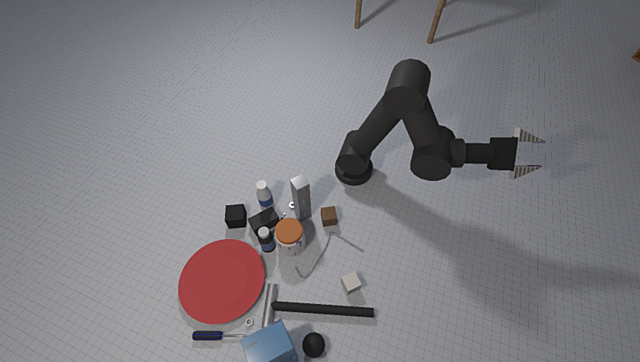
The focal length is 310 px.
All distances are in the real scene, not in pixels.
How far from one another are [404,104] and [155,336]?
85.8 centimetres

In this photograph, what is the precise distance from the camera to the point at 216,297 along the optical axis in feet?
2.814

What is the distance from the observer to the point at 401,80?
72.0 cm

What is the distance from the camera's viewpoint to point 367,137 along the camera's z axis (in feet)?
2.947

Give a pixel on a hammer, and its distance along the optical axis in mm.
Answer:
[308,308], 820 mm

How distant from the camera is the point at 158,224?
3.253ft

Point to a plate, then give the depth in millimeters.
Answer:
(221, 281), 882 millimeters

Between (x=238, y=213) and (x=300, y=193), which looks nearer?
(x=300, y=193)

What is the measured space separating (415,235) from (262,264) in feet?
1.541

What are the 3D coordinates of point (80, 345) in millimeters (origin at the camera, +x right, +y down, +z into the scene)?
(-611, 420, 796)

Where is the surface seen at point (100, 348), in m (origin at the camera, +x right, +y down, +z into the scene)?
(-0.556, 0.424, 0.793)

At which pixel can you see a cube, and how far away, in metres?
[328, 216], 0.953 metres

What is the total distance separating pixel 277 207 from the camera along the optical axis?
1.023m

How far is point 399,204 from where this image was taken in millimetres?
1027

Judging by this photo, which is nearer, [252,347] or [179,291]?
[252,347]

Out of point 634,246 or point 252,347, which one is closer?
point 252,347

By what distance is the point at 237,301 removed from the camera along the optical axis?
84.9cm

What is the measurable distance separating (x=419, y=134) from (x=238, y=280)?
0.630 metres

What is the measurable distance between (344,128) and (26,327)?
112.6 centimetres

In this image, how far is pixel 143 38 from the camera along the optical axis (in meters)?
1.600
